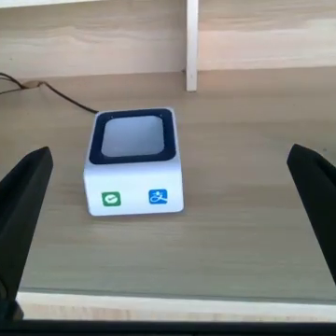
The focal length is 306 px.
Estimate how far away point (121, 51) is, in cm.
62.5
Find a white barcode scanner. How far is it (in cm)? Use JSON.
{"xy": [134, 163], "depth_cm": 28.7}
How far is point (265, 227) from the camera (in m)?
0.288
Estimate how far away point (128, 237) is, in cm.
29.3
